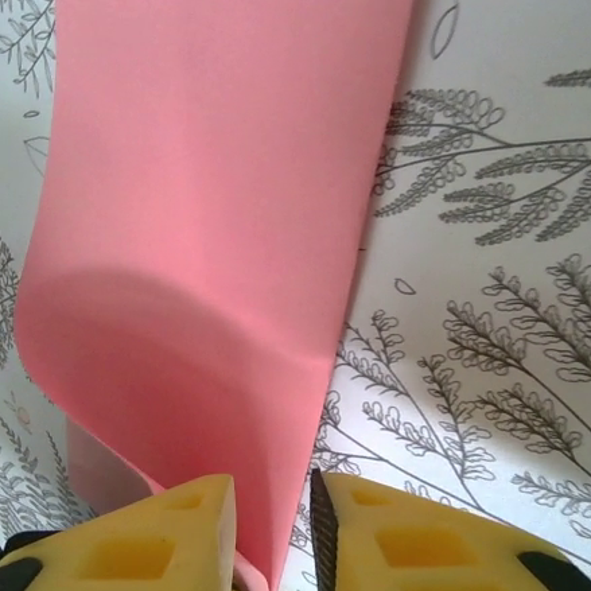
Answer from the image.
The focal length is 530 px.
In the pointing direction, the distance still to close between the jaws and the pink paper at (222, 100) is 5 cm.
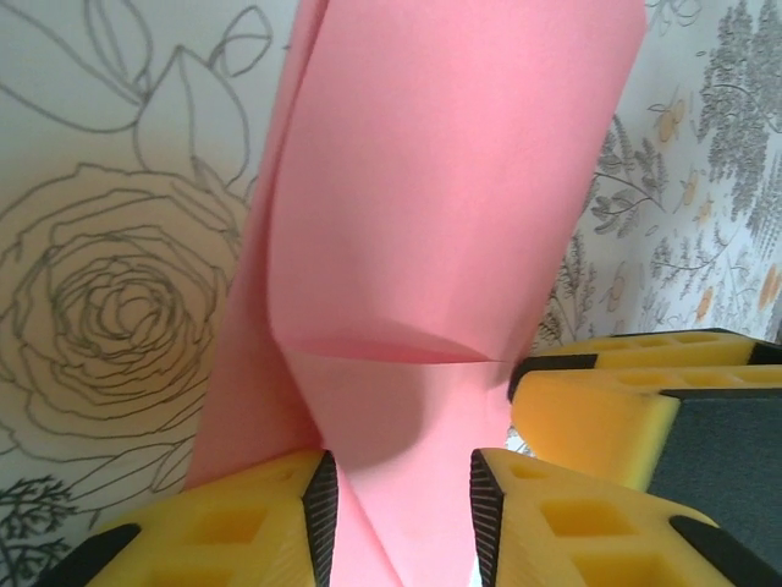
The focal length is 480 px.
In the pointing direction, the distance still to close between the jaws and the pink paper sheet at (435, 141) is 3 cm.
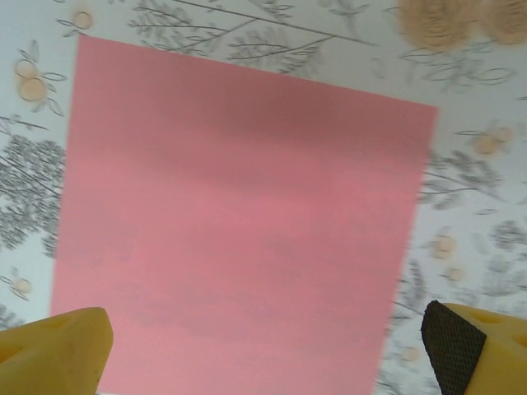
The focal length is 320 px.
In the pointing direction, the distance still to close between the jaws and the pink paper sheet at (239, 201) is 9 cm.
